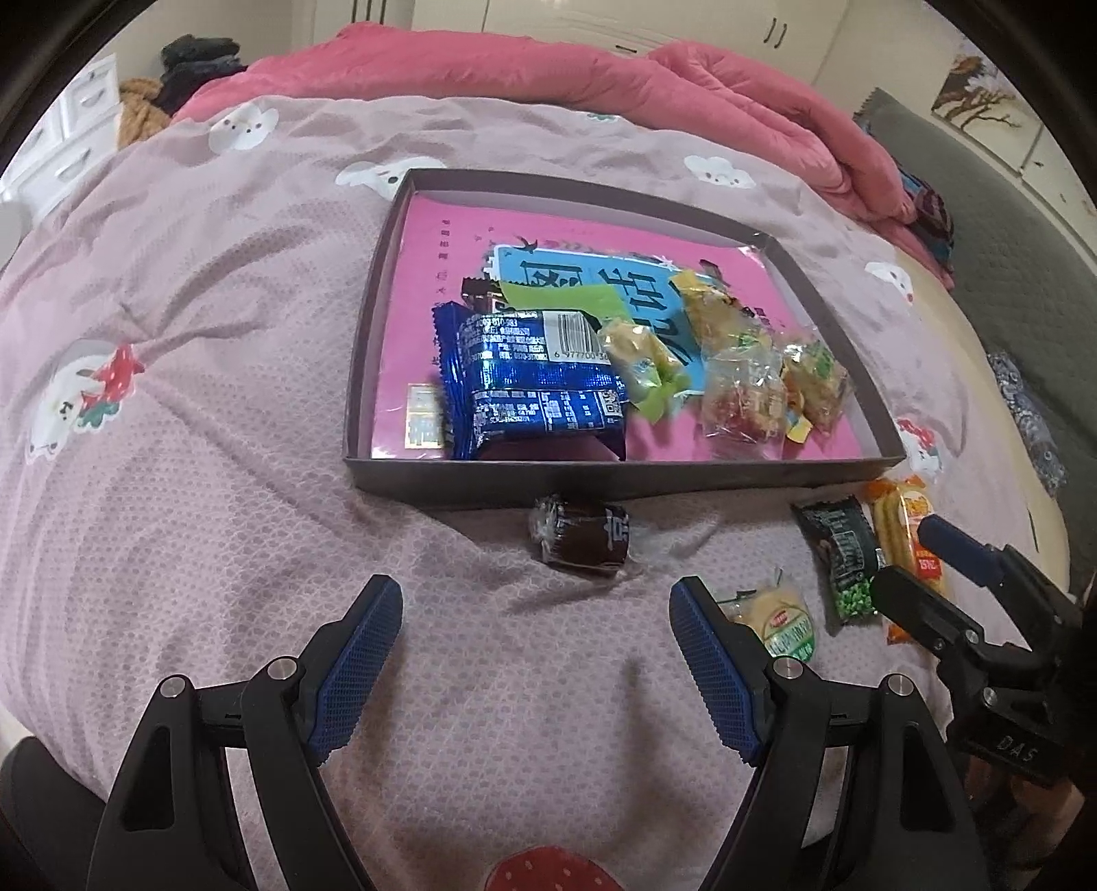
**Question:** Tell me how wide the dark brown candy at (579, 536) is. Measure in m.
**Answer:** 0.024m.

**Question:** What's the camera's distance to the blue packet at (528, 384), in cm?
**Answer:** 14.0cm.

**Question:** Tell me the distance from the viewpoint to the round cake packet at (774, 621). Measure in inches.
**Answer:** 5.3in.

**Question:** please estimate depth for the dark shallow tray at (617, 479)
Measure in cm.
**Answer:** 14.8cm.

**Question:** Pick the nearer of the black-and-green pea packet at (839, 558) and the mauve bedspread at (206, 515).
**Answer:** The mauve bedspread.

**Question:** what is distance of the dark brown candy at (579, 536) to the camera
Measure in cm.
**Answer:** 14.0cm.

